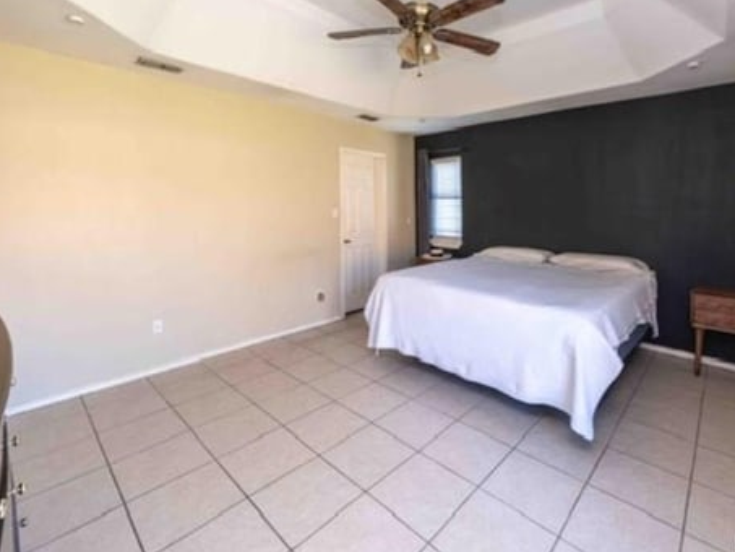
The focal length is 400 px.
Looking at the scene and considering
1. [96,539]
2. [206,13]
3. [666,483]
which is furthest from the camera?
[206,13]

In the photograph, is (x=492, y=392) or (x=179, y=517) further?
(x=492, y=392)

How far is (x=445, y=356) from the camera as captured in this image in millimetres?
3050

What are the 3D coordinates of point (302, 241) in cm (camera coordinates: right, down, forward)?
(-73, -40, 439)

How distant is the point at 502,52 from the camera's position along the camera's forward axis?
3.47m

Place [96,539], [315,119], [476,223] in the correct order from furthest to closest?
[476,223]
[315,119]
[96,539]

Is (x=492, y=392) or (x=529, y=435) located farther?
(x=492, y=392)

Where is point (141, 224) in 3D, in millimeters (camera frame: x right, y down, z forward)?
(-1830, -420, 3142)

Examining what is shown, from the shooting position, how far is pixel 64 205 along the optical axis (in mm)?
2751

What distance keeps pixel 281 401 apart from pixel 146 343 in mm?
1316

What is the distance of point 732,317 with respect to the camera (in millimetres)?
3239

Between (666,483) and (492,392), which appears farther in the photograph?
(492,392)

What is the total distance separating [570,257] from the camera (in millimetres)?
4114

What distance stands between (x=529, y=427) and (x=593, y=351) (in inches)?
25.3

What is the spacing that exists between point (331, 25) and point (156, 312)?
2733 mm

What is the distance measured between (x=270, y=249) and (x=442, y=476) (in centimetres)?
270

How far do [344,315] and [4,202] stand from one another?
11.2 ft

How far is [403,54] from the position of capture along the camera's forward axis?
95.4 inches

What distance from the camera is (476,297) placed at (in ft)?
9.51

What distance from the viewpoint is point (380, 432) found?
256 centimetres

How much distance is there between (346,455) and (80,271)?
91.4 inches

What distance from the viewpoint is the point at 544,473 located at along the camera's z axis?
223cm

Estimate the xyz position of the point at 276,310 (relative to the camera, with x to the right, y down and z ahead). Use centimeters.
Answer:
(-98, 35, 425)
